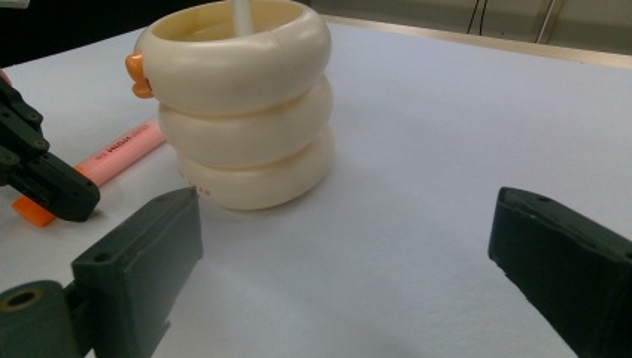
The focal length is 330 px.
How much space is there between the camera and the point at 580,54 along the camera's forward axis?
15.22 inches

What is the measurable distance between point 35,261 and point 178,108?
12.3 cm

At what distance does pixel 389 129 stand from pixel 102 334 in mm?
227

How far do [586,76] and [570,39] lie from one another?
3.907 feet

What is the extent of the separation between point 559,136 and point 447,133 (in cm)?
7.7

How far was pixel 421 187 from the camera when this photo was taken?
0.20 m

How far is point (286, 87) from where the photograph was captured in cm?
14.8

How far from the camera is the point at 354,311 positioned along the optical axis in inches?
5.68

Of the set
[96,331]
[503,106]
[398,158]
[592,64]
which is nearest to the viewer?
[96,331]

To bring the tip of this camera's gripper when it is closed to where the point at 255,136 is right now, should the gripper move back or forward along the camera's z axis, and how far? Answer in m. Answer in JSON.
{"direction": "forward", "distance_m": 0.045}

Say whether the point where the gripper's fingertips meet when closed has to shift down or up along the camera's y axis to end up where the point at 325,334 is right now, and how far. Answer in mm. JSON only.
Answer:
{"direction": "down", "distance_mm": 60}

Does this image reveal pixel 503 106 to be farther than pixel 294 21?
Yes

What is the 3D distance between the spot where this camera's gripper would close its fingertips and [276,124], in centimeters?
6.3

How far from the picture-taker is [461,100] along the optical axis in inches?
10.93

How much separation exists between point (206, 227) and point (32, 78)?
385 mm

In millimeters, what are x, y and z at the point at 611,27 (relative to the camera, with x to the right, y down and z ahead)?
(1011, -515, 1102)

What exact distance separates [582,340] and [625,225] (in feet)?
0.49

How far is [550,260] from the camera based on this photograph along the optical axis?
0.07 m

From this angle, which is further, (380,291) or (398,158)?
(398,158)

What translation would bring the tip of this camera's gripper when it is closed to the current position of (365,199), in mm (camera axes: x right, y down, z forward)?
(22, 6, 86)

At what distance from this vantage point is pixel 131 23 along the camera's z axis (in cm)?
74.0

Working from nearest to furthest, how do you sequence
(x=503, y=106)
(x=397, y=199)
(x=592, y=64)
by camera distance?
(x=397, y=199), (x=503, y=106), (x=592, y=64)

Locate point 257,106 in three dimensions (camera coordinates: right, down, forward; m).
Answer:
(-0.027, -0.033, 0.149)

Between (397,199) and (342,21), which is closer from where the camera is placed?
(397,199)

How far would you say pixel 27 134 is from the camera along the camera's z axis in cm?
18.6

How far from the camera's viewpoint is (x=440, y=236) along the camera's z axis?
6.81 inches

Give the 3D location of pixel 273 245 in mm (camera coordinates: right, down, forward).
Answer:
(-23, 36, 176)
